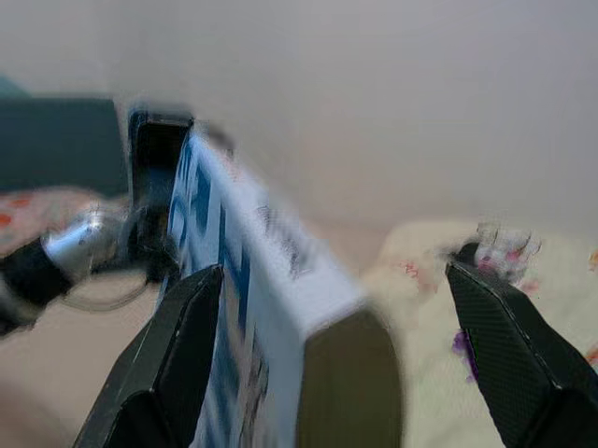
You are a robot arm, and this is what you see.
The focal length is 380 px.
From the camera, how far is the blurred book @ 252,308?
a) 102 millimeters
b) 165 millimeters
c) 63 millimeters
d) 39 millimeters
a
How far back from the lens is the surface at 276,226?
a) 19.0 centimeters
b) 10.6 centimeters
b
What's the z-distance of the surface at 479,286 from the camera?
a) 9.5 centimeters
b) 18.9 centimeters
a
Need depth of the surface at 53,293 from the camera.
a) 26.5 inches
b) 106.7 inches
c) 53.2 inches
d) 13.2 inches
d
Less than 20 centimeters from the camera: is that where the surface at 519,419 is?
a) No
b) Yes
b
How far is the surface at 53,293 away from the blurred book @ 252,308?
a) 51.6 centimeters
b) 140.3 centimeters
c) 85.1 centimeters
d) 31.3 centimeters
d
